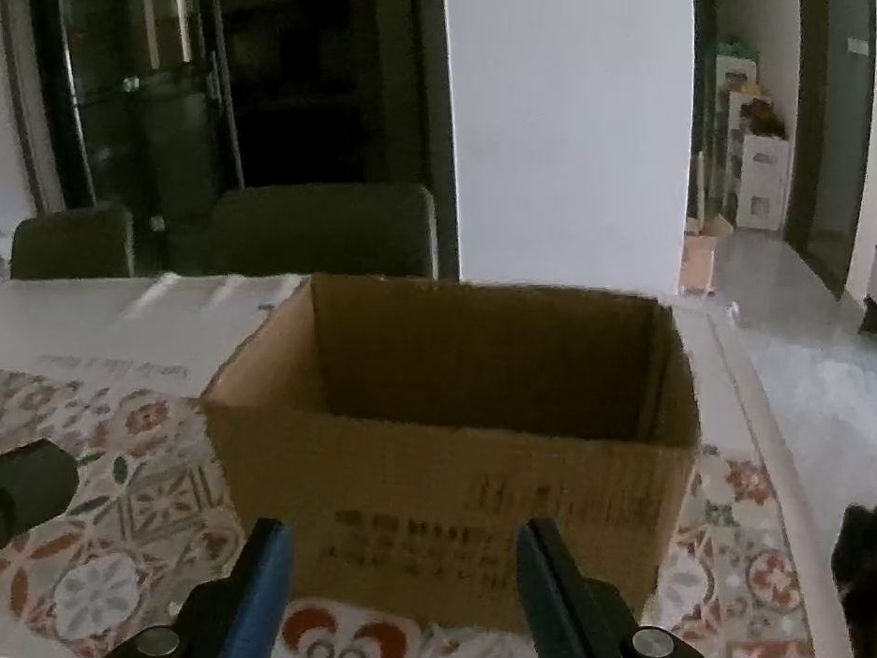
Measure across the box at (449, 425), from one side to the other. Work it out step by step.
Physical size ≈ 20.4 cm
Edge pixels: (437, 622), (458, 284)
Apparent size = √((458 - 437)² + (622 - 284)²) = 339 px
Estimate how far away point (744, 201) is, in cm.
294.2
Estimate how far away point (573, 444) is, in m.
0.219
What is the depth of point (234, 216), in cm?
85.3
